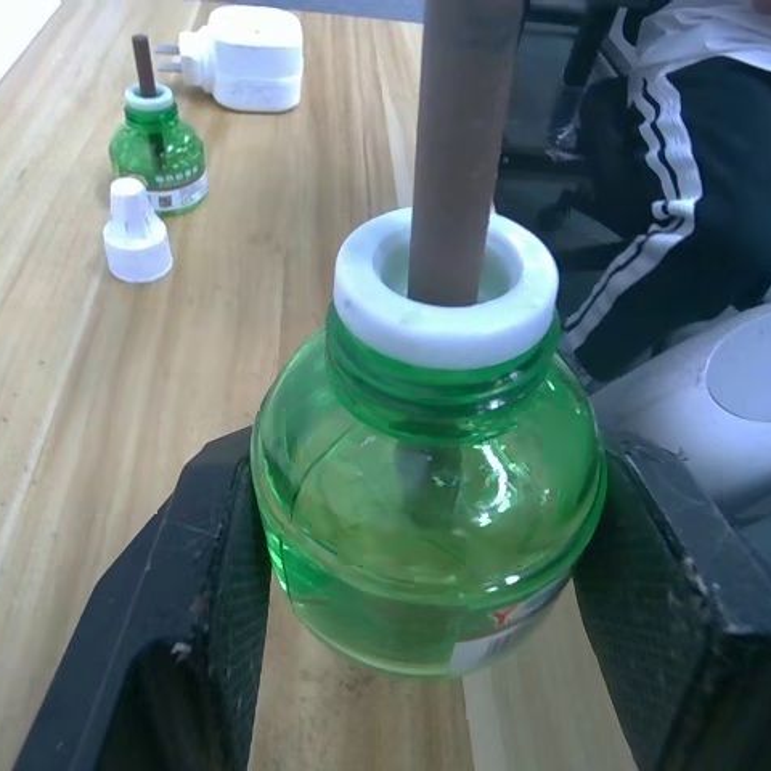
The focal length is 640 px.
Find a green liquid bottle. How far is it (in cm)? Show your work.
Position in the image: (155, 148)
Edges: (110, 150), (203, 150)
Size in pixels = 203 − 110 = 93 px
True size ≈ 3.9 cm
Depth = focal length × true size ÷ size in pixels = 640 × 3.9 ÷ 93 = 26.8 cm
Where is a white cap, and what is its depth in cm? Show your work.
Position in the image: (135, 240)
Edges: (126, 179), (143, 282)
Size in pixels = √((143 − 126)² + (282 − 179)²) = 104 px
True size ≈ 3.9 cm
Depth = focal length × true size ÷ size in pixels = 640 × 3.9 ÷ 104 = 24.0 cm
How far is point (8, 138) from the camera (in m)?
0.307
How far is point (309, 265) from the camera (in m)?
0.266
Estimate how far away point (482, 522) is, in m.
0.069
